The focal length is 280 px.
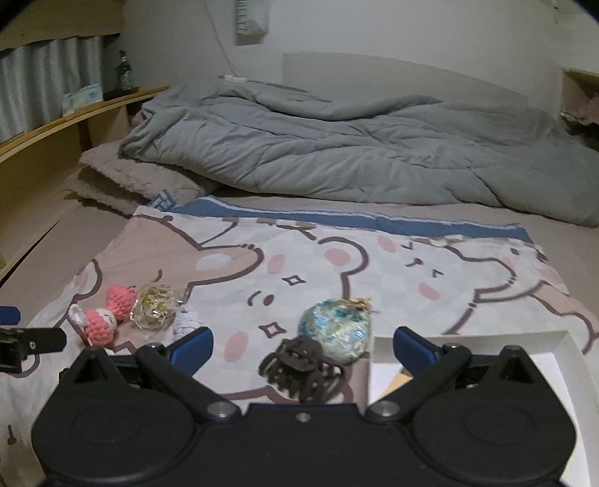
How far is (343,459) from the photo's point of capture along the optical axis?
0.042m

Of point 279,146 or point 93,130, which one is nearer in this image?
point 279,146

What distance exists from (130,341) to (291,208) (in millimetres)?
470

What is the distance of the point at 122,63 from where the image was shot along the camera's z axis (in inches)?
33.58

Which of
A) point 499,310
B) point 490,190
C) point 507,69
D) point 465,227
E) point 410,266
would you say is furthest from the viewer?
point 507,69

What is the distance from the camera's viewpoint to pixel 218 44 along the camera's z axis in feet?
3.036

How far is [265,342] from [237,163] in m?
0.499

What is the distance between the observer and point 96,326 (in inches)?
11.71

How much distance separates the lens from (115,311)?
34.7 centimetres

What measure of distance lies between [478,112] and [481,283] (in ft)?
2.605

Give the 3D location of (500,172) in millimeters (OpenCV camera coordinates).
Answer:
(581, -264, 652)

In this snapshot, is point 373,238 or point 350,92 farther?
point 350,92

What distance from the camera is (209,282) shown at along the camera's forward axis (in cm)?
44.5

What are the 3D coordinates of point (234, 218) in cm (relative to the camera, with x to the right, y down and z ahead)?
(-15.0, -8.8, 57.2)

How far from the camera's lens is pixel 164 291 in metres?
0.386

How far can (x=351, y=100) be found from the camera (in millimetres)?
938

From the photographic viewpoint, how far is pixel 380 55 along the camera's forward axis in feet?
2.977

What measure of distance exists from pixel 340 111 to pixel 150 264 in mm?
804

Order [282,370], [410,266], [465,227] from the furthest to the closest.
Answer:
1. [465,227]
2. [410,266]
3. [282,370]

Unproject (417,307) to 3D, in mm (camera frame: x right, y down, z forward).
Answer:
(169, 71, 397)

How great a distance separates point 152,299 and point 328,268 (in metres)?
0.289

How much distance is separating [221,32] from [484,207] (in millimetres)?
1256

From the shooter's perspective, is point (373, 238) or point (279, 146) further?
point (279, 146)
